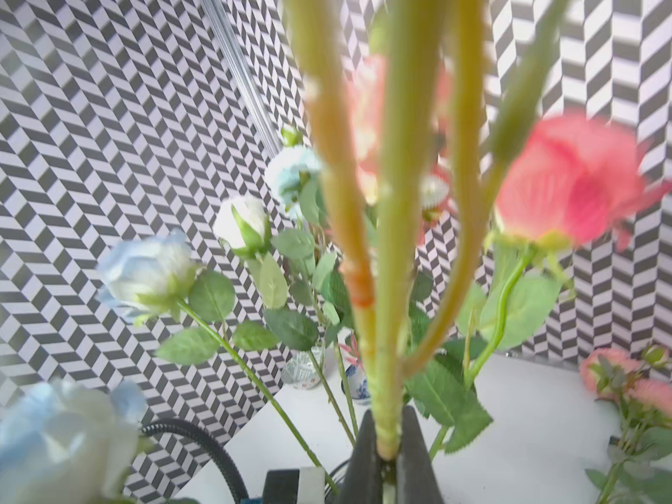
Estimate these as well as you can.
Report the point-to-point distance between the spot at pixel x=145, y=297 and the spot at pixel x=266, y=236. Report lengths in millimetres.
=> 109mm.
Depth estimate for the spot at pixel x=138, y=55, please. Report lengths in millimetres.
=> 613mm.
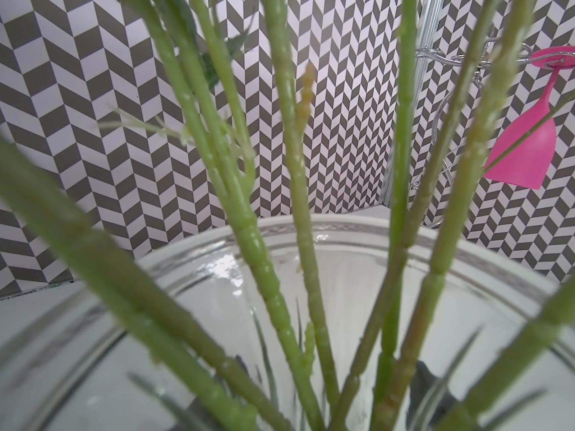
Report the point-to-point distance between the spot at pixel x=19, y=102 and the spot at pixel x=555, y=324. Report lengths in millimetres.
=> 455mm.
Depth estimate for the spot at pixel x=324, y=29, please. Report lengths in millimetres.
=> 454mm.
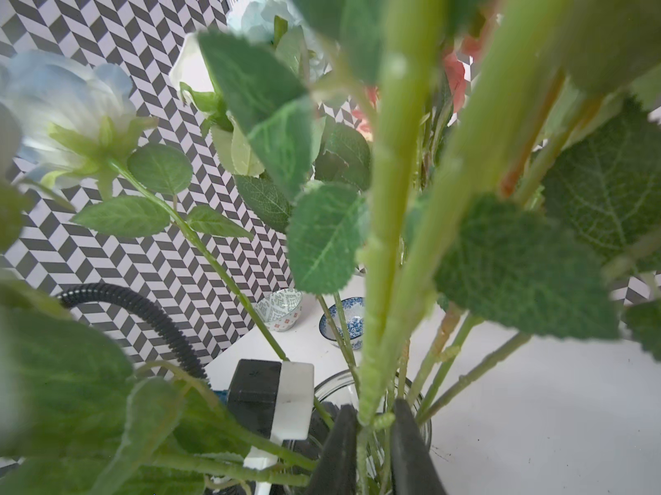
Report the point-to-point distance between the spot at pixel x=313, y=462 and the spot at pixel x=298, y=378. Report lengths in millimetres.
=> 93mm.
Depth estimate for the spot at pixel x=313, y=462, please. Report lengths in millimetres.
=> 68mm.
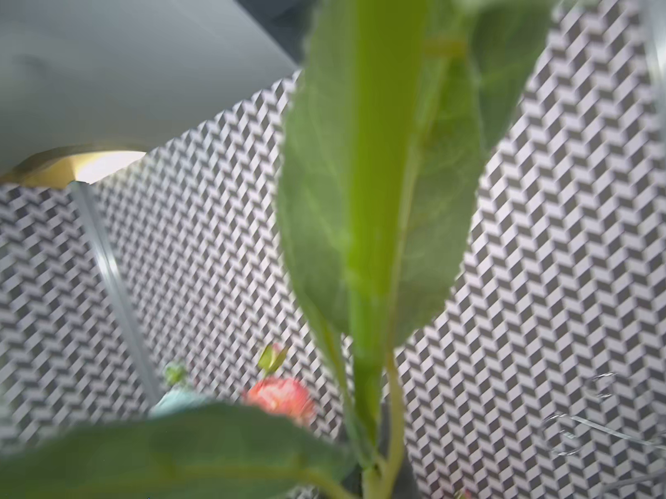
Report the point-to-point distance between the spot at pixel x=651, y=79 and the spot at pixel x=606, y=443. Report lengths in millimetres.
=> 556mm.
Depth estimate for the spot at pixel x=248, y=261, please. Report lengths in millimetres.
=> 645mm.
